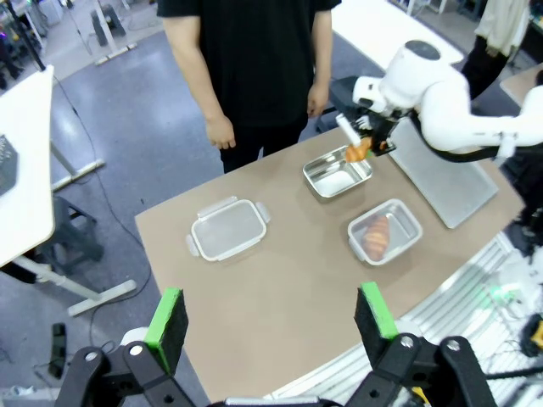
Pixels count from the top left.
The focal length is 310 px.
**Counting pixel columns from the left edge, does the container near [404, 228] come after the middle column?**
Yes

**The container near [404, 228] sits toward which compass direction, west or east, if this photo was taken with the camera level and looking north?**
East

